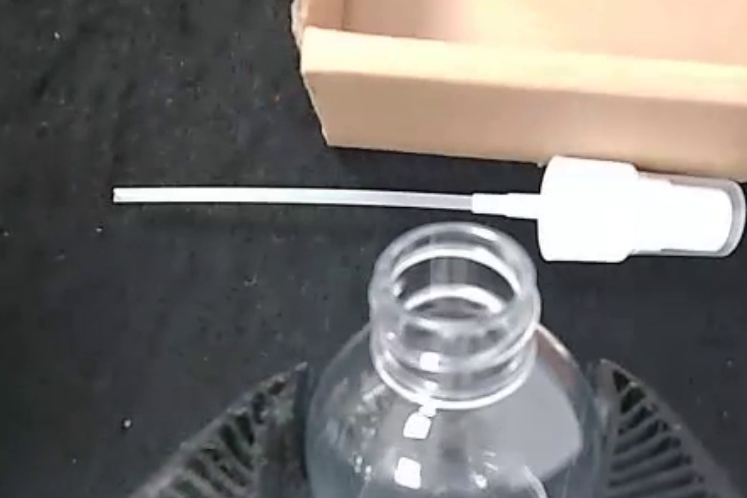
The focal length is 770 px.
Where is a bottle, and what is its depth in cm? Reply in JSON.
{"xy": [456, 434], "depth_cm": 10.6}
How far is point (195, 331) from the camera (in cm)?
17.8
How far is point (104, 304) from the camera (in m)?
0.179
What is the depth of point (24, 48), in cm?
18.4
